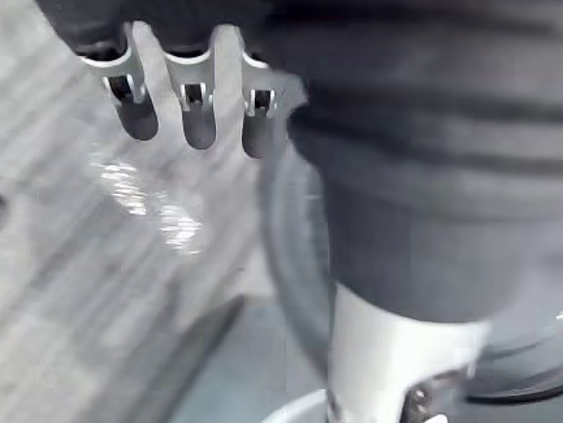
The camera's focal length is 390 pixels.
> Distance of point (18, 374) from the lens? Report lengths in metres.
0.487 metres
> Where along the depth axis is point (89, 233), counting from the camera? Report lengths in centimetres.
54.1 centimetres
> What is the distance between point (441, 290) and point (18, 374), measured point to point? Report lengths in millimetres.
589 millimetres
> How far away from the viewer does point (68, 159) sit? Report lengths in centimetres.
53.0 centimetres
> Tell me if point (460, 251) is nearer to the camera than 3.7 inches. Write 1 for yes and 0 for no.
1
